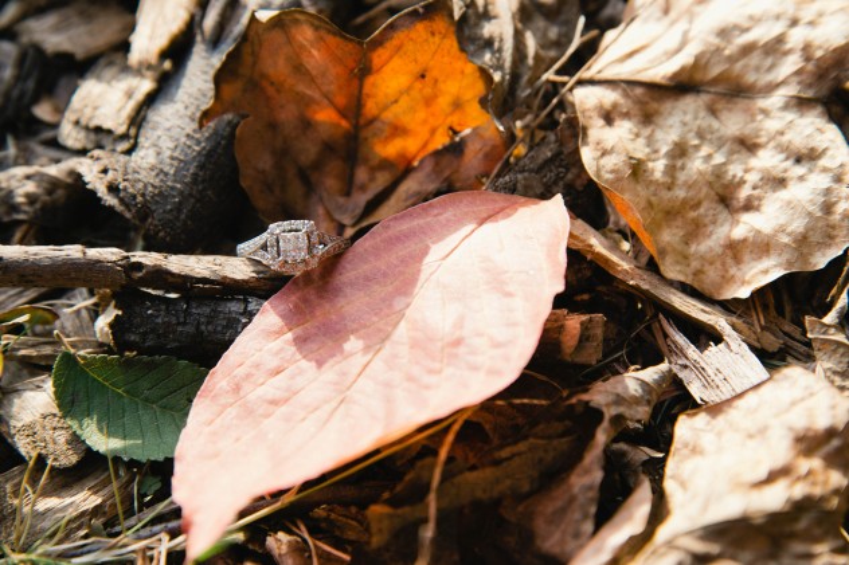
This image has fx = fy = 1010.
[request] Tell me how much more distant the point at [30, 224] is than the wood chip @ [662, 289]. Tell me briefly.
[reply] The difference in camera distance, the point at [30, 224] minus the wood chip @ [662, 289], is 3.4 centimetres.
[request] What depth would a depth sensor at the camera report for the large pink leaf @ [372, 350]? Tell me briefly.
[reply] From where the picture was taken, the large pink leaf @ [372, 350] is about 15.7 centimetres away.
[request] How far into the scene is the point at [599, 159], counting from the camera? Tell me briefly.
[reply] The camera is separated from the point at [599, 159] by 17.7 centimetres.
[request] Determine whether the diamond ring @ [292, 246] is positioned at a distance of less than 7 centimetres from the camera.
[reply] No
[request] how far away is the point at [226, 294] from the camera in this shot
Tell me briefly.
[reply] Measured from the camera, the point at [226, 294] is 17.8 centimetres away.
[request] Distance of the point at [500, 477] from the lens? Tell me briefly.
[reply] The distance from the camera to the point at [500, 477] is 15.3 centimetres.
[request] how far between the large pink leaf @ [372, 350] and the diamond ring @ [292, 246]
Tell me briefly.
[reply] Between the large pink leaf @ [372, 350] and the diamond ring @ [292, 246], the distance is 2.7 centimetres.
